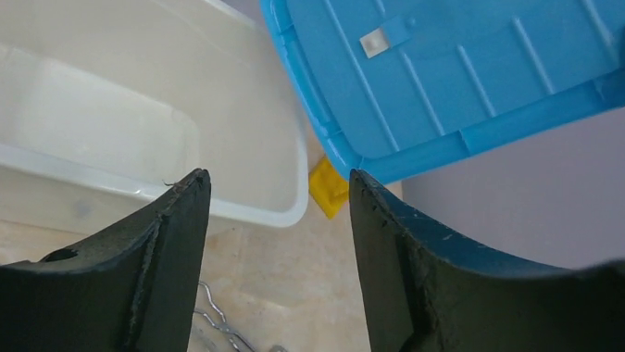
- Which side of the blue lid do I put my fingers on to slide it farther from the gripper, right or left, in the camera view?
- Left.
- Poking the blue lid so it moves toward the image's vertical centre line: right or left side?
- Right.
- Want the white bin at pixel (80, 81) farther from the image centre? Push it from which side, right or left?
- Right.
